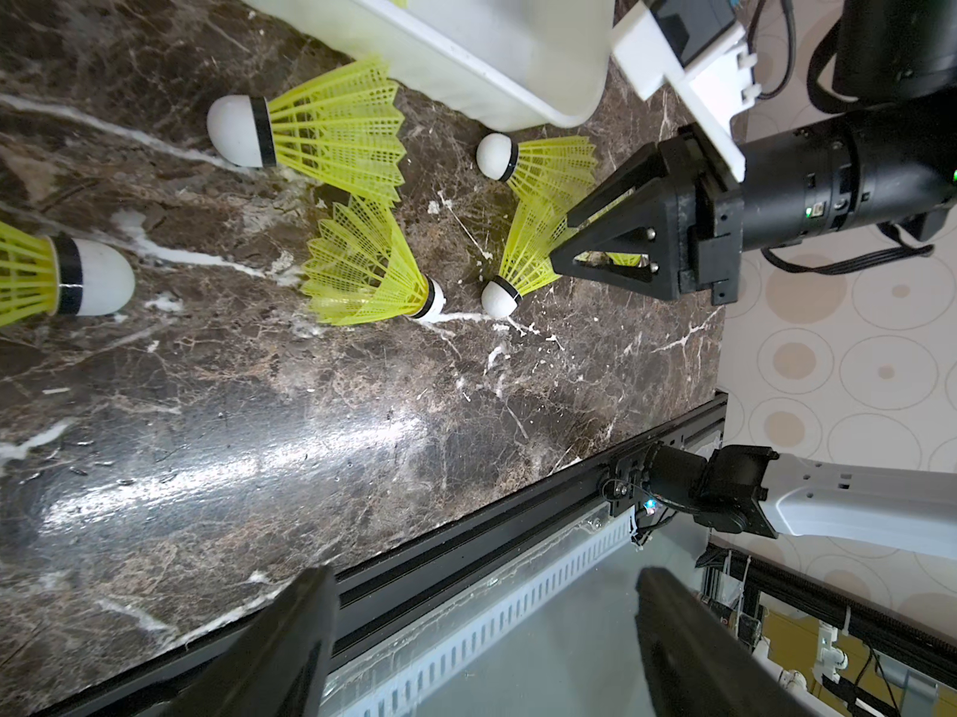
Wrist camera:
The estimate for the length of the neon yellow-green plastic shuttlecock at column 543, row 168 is 8 cm.
